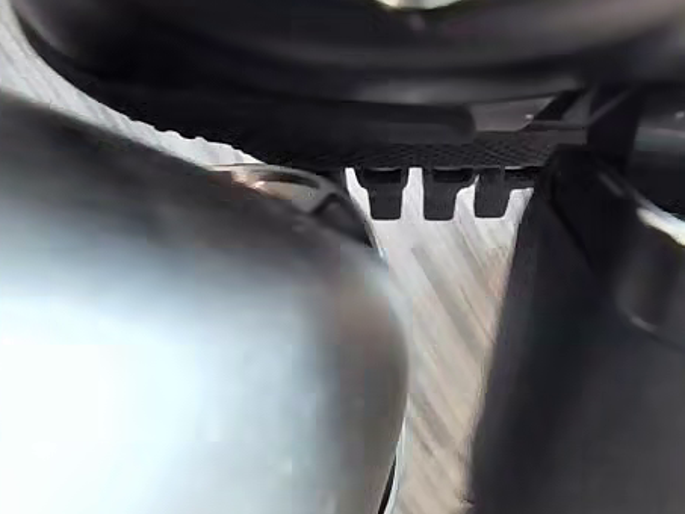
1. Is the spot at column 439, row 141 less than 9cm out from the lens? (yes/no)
Yes.
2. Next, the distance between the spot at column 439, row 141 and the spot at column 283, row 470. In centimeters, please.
5.1cm
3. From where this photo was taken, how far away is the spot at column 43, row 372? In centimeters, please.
It's 5.6cm away.
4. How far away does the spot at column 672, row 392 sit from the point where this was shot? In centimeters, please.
Somewhere near 3.6cm.
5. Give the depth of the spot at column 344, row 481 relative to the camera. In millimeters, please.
64mm.
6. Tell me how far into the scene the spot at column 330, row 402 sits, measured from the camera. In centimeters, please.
It's roughly 6.6cm from the lens.
